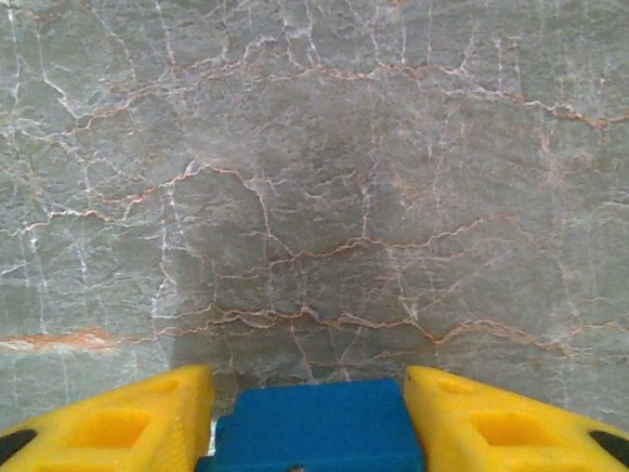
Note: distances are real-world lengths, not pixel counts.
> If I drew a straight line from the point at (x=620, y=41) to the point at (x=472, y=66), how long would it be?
approx. 3.4 cm
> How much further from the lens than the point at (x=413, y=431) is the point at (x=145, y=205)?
approx. 2.2 cm
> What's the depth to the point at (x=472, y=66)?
approx. 9.7 cm
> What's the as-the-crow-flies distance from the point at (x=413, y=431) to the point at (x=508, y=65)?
approx. 8.2 cm
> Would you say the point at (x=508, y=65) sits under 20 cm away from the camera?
yes
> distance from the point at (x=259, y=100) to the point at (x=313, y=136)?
approx. 1.6 cm
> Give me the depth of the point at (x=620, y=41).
approx. 9.6 cm
